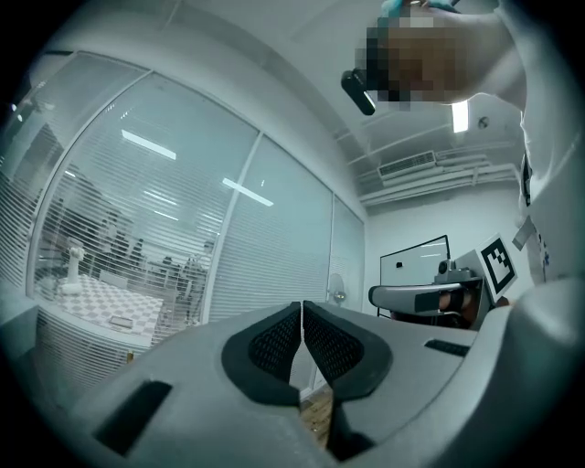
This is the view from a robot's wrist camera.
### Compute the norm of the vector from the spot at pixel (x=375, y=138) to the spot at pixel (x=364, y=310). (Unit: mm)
Roughly 2955 mm.

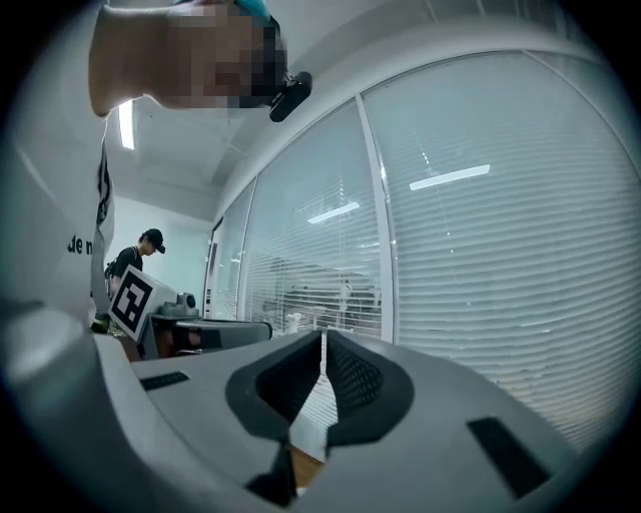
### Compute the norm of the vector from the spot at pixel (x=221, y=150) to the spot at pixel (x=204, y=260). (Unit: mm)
Roughly 1973 mm.

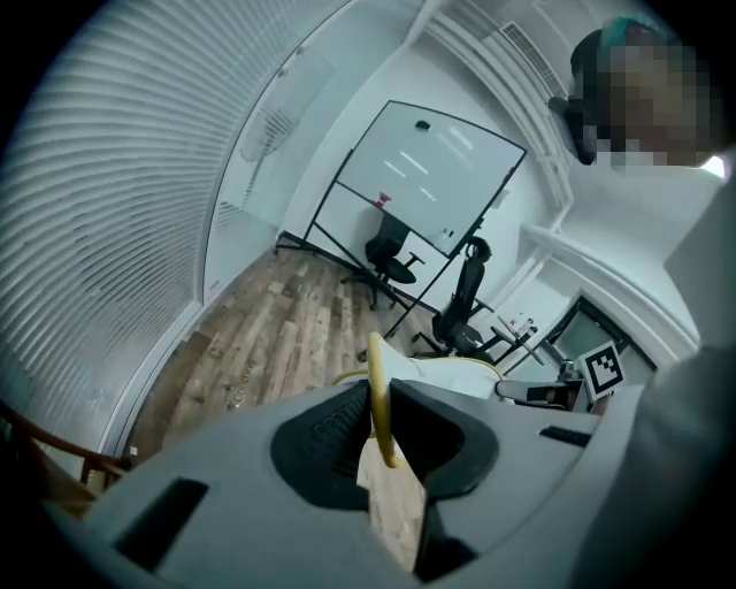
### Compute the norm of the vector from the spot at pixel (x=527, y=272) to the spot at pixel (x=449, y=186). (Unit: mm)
Roughly 2522 mm.

